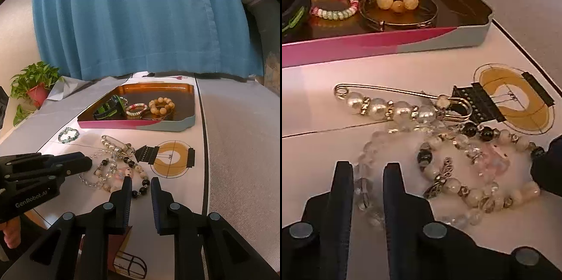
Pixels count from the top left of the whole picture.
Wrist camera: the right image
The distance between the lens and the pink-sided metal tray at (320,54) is 167 millimeters.
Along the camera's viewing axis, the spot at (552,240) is 133 millimeters out.
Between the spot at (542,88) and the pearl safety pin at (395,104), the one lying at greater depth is the spot at (542,88).
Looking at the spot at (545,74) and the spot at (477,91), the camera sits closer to the spot at (477,91).
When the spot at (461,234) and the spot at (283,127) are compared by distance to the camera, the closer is the spot at (461,234).
